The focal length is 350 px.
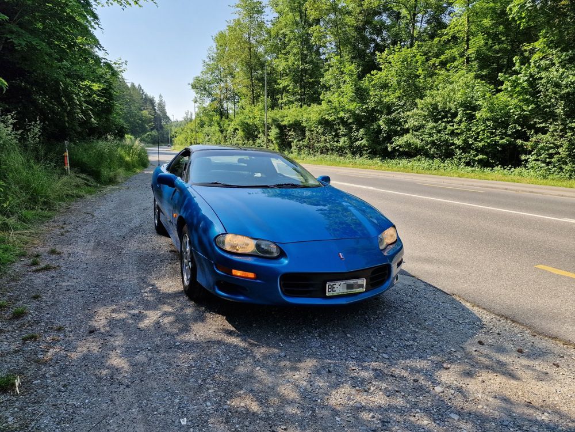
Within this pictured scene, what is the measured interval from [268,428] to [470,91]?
777 inches

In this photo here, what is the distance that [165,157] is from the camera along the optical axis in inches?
1540

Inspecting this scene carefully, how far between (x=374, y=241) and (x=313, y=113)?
28876mm

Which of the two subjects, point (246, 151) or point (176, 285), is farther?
point (246, 151)

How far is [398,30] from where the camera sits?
3064 cm

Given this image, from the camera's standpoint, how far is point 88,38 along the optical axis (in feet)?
27.6

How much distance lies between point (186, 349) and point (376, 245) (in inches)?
65.8

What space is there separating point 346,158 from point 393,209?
19.9 meters

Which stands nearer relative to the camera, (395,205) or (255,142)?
(395,205)

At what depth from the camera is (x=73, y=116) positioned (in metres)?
11.3

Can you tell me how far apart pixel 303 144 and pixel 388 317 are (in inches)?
1233

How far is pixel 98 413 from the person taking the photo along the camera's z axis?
191cm

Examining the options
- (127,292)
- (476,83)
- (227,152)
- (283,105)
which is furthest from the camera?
(283,105)

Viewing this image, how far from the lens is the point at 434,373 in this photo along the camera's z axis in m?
2.31

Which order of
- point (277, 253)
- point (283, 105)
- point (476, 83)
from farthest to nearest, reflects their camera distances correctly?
point (283, 105), point (476, 83), point (277, 253)

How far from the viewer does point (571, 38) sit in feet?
47.0

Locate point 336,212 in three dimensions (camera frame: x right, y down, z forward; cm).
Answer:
(46, -3, 327)

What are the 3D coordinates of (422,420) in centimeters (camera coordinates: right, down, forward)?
(73, 110, 191)

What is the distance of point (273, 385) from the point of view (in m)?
2.19

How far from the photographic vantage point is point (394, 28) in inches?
1227

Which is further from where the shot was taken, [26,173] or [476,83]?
[476,83]

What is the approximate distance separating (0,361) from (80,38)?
901cm

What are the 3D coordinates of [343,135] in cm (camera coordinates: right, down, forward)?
(437, -625, 2753)
